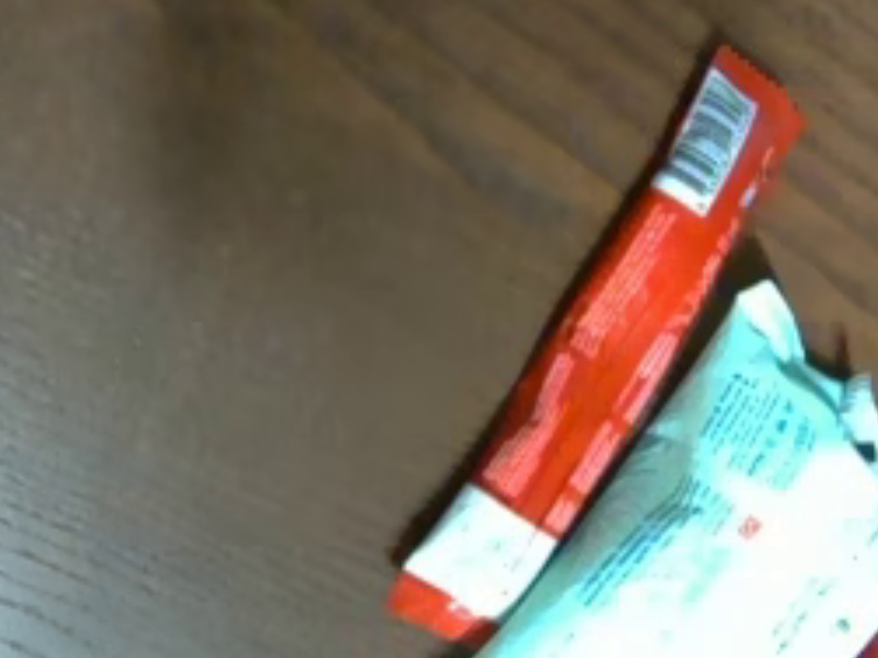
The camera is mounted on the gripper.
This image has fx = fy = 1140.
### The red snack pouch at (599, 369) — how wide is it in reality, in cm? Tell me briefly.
The estimated width of the red snack pouch at (599, 369) is 2.7 cm.

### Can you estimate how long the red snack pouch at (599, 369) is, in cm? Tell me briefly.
The overall length of the red snack pouch at (599, 369) works out to 15.4 cm.

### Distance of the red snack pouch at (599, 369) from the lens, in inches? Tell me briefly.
The red snack pouch at (599, 369) sits 10.6 in from the camera.

